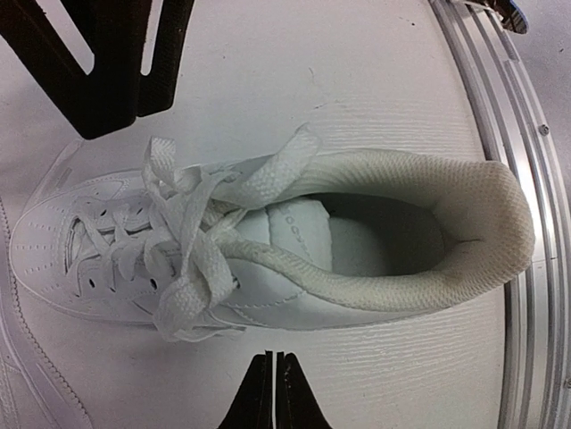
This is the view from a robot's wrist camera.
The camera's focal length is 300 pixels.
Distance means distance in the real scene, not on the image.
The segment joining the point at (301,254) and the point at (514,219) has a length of 84 millimetres.
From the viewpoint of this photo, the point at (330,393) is 175 millimetres away.
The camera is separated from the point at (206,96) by 222 millimetres.
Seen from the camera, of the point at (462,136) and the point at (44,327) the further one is the point at (462,136).
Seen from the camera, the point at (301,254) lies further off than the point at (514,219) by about 37 millimetres.
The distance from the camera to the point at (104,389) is 169 millimetres.
